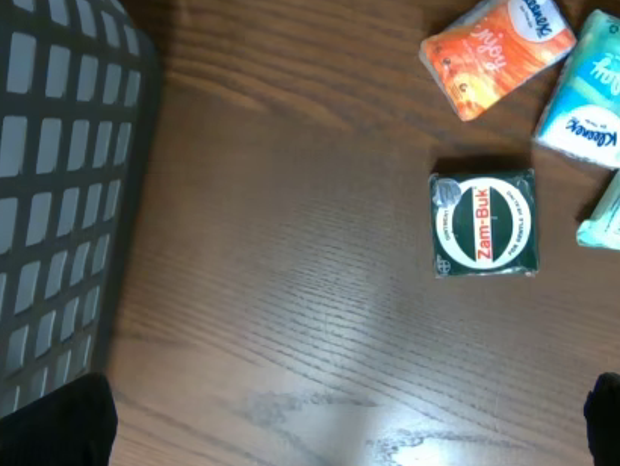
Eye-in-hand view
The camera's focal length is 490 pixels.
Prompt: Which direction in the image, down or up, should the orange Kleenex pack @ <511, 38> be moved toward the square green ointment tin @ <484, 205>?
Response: down

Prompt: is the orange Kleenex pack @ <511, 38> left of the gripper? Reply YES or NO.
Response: NO

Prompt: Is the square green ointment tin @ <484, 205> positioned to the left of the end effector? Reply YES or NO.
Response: NO

